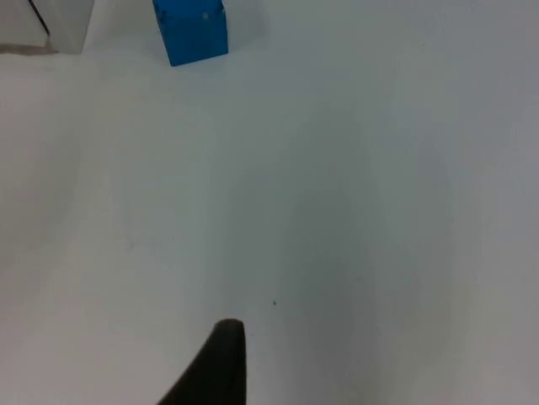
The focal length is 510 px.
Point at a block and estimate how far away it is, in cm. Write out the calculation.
Pixel: (190, 31)
Opposite edges: (160, 34), (225, 19)
Size in the image = √((225 - 160)² + (34 - 19)²) = 67 px
Physical size ≈ 4.9 cm
Distance from the camera = focal length · physical size / size in the image = 510 · 4.9 / 67 = 37.3 cm
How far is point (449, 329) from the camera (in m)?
0.348
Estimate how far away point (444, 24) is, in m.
0.437
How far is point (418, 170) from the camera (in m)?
0.389
